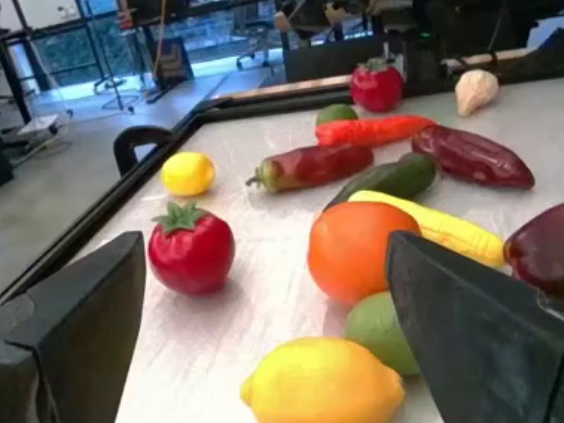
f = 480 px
### If the gripper must avoid moving toward the orange at (353, 227), should it shift right or left in the camera image?
left

### If this picture were rotated 90 degrees clockwise, which of the orange at (353, 227) or the yellow lemon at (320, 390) would be further left?
the yellow lemon

